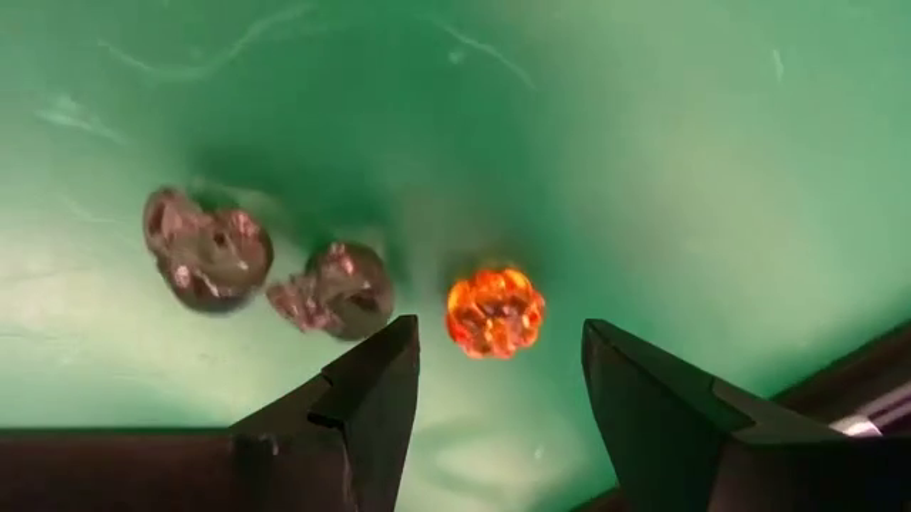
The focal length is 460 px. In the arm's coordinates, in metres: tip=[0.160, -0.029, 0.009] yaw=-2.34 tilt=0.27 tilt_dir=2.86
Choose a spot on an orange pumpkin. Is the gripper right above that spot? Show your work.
Orange pumpkin: pixel (494, 312)
Going straight down, the gripper lands at: (504, 337)
Gap right in the picture ≈ -0.003 m
Gap up in the picture ≈ 0.009 m
Picture right, in the arm's axes = (cos(yaw), sin(yaw)) = (cos(-2.34), sin(-2.34)) = (-0.696, -0.718)
Picture up, in the arm's axes = (-sin(yaw), cos(yaw)) = (0.718, -0.696)
Move = gap right × picture right + gap up × picture up = -0.003 × (-0.696, -0.718) + 0.009 × (0.718, -0.696) = (0.009, -0.004) m
Target = tip + move = (0.160, -0.029) + (0.009, -0.004) = (0.169, -0.033) m
Length of the move = √(0.009² + (-0.004)²) = 0.010 m
Lined up (within 0.02 m)? 0.010 < 0.02, so yes
